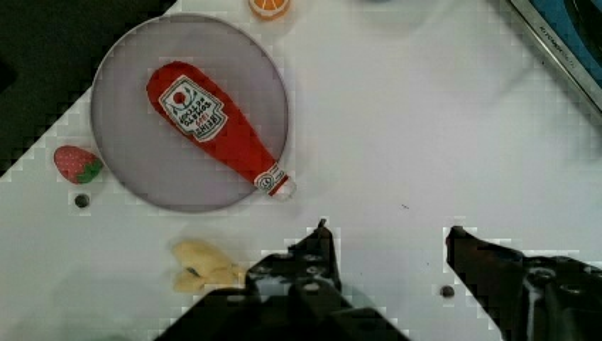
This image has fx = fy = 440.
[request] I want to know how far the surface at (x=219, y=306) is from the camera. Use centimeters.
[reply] about 10 cm
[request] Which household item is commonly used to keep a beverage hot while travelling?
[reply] A vacuum flask
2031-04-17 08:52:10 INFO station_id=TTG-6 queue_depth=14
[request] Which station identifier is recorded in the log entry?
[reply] TTG-6
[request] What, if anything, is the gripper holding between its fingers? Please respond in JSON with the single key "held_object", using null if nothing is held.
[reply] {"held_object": null}
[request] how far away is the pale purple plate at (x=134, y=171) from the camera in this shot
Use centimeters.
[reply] about 54 cm
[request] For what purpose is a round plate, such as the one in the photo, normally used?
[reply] Serving or holding food
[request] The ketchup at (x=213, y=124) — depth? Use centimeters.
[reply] about 52 cm
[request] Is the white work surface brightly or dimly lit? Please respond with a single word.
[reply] Brightly
